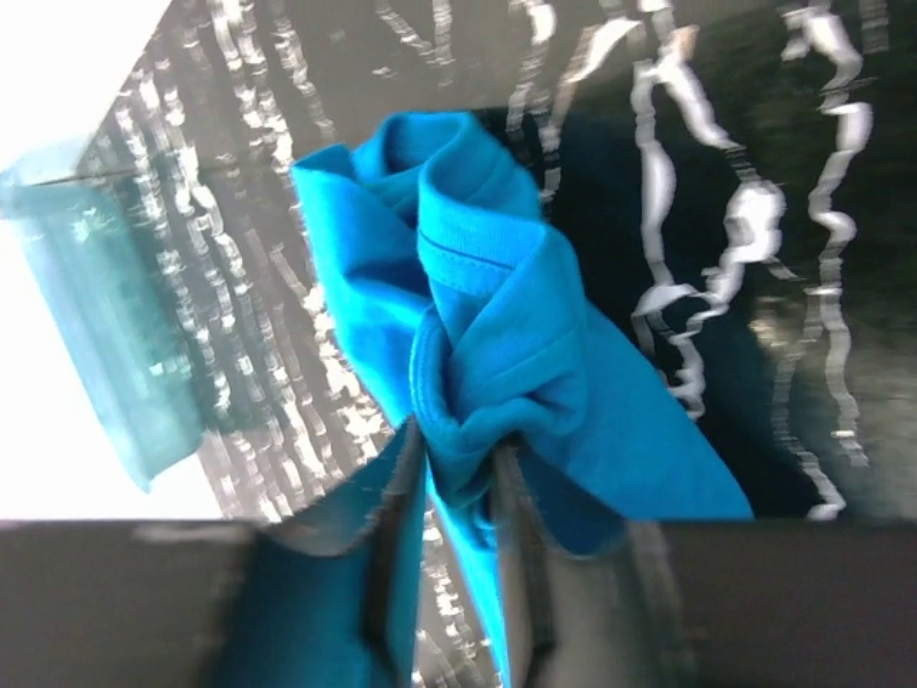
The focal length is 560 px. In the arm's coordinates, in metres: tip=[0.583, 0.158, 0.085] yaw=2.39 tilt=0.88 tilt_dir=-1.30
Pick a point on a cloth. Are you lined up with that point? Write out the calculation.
Cloth: at (469, 328)
Where the gripper would land if it went straight down: (606, 342)
Error right in the image ≈ 0.008 m, ignoring height (the point only appears left of the landing spot because of the viewpoint)
Error up in the image ≈ 0.031 m
Image right, in the arm's axes = (cos(yaw), sin(yaw)) = (cos(2.39), sin(2.39)) = (-0.731, 0.683)
Image up, in the arm's axes = (-sin(yaw), cos(yaw)) = (-0.683, -0.731)
Move = error right × image right + error up × image up = 0.008 × (-0.731, 0.683) + 0.031 × (-0.683, -0.731) = (-0.027, -0.017) m
New position = tip + move = (0.583, 0.158) + (-0.027, -0.017) = (0.556, 0.141) m
Length of the move = √((-0.027)² + (-0.017)²) = 0.032 m
Lined up (within 0.02 m)? 0.032 ≥ 0.02, so no
